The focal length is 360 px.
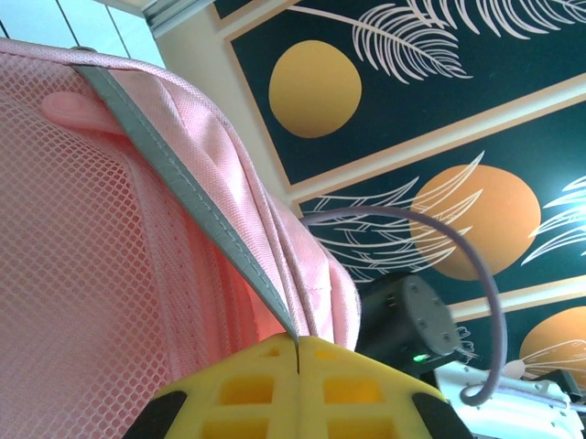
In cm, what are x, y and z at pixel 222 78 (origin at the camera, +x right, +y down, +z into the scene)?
(-14.1, -29.2, 73.3)

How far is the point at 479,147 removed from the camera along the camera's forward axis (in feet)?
2.12

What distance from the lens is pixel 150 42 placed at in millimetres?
649

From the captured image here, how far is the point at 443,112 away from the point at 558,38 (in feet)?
0.64

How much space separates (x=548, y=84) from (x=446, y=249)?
0.33 m

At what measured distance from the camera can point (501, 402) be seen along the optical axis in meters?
0.34

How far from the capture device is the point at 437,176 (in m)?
0.68

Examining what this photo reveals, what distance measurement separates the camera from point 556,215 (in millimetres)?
645

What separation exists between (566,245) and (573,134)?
0.20 m

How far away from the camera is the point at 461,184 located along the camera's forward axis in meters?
0.67

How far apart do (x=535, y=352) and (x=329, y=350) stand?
849mm

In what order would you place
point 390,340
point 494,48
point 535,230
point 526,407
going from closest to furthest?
point 390,340, point 526,407, point 494,48, point 535,230

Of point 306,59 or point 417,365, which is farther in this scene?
point 306,59

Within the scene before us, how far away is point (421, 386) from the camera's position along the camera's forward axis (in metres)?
0.07

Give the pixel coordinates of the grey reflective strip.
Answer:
(183, 174)

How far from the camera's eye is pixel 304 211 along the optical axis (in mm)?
773

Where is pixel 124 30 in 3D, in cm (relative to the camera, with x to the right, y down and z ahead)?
(-27.3, -31.4, 59.0)

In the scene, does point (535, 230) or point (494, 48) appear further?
point (535, 230)
